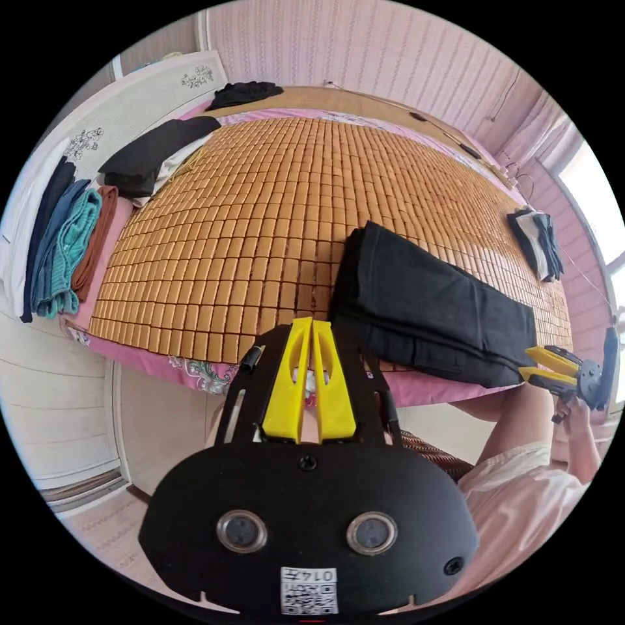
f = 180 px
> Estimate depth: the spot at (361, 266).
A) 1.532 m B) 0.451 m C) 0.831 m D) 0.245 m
D
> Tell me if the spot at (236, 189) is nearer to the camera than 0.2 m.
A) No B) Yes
A
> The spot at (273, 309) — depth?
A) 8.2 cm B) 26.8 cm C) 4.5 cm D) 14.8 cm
B
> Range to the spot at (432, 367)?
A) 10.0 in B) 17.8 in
A
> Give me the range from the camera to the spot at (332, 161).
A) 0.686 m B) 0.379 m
B
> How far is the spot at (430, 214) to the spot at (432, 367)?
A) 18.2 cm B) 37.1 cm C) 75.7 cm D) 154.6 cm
B
